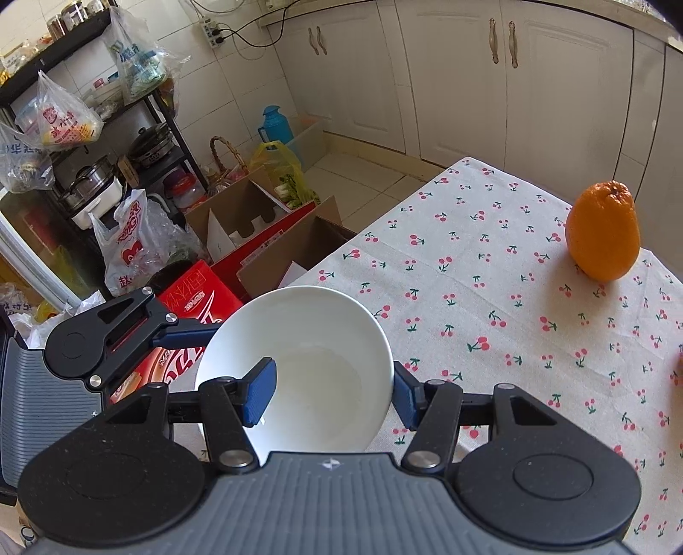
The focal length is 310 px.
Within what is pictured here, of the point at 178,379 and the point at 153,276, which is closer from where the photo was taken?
the point at 178,379

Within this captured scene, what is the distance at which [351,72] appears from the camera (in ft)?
3.61

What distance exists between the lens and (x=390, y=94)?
3.443ft

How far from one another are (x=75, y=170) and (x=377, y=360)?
5.311ft

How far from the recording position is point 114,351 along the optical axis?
15.8 centimetres

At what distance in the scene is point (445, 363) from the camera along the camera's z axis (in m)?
0.23

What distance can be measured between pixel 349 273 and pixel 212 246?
72.7 centimetres

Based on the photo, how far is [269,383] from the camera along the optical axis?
0.12 meters

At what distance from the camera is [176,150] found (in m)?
1.16

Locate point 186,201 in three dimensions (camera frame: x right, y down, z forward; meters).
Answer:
(-0.618, -0.394, 1.228)

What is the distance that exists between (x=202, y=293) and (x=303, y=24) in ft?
4.22

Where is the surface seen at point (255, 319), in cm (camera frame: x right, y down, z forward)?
(-4.1, 1.4, 16.9)

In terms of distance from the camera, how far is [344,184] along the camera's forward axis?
139.4 cm

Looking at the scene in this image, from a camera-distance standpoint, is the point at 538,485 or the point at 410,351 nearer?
the point at 538,485

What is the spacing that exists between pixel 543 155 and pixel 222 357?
1.01m

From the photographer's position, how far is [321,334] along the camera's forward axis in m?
0.17

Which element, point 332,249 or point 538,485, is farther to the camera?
point 332,249
